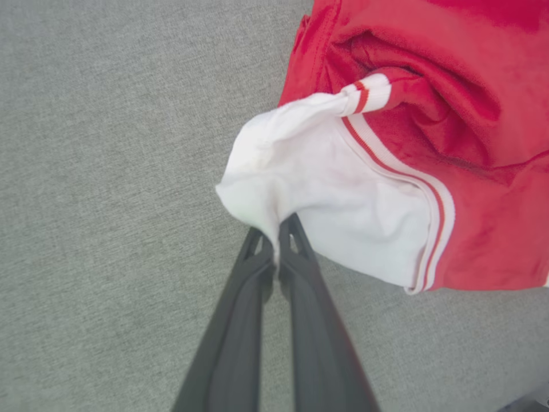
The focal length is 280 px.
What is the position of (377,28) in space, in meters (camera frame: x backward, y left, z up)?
(-0.121, -0.047, 0.081)

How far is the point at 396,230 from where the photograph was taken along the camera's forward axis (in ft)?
0.468

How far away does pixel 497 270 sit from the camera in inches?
6.01

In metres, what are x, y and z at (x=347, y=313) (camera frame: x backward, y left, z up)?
(-0.162, -0.043, -0.063)

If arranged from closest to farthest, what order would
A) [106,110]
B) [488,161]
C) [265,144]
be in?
[265,144]
[488,161]
[106,110]

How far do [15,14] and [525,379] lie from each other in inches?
16.97

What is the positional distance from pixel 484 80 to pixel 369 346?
0.150 meters

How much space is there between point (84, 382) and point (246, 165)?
151 millimetres

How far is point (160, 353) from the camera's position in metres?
0.157

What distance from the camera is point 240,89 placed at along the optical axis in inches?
6.91

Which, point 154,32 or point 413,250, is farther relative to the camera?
point 154,32

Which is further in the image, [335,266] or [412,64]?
[335,266]

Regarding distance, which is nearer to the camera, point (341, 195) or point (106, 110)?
point (341, 195)

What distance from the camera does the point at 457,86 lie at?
0.396 ft

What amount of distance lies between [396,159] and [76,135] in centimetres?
19.4

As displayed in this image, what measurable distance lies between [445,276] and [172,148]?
17.6 cm

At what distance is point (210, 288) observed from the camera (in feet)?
0.527

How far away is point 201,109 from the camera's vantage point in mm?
174

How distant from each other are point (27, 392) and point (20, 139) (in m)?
0.150

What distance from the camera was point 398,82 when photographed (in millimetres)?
125

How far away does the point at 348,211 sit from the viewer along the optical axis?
0.136 meters

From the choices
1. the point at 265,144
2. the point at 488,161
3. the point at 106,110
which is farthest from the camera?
the point at 106,110

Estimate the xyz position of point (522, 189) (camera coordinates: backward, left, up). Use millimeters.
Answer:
(-154, -147, 10)
